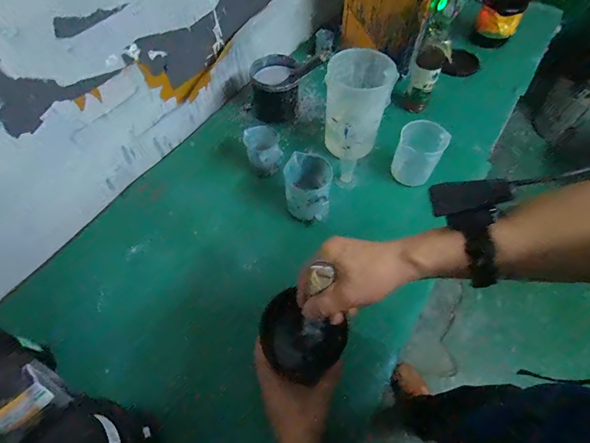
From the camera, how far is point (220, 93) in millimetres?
880

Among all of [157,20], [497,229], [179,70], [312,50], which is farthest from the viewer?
[312,50]

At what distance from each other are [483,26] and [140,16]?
1007 mm

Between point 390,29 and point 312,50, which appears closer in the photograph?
point 390,29

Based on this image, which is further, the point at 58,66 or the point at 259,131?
the point at 259,131

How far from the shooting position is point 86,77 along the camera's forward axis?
1.889 feet

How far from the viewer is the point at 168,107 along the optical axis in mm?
758

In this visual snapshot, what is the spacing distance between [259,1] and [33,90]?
58.0cm

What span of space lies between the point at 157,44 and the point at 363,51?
423 millimetres

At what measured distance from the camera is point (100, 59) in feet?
1.90

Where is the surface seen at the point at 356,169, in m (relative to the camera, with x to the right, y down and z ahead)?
(0.139, -0.118, 0.733)

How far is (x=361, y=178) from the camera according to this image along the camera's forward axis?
28.95 inches

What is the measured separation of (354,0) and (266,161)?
0.56 m

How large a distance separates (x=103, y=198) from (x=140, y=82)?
27.3 cm

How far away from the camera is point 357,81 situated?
2.297ft

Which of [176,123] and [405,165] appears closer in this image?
[405,165]

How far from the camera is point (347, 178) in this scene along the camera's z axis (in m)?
0.74

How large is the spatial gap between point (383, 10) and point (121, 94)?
0.69 meters

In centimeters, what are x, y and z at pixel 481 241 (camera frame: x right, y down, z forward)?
(17.6, 1.9, 30.5)

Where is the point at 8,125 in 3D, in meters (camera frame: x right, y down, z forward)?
(-0.459, -0.154, 0.519)

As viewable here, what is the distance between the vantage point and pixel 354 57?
67.4cm

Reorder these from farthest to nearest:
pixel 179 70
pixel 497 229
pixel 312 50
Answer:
pixel 312 50, pixel 179 70, pixel 497 229

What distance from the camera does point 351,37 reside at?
962 mm
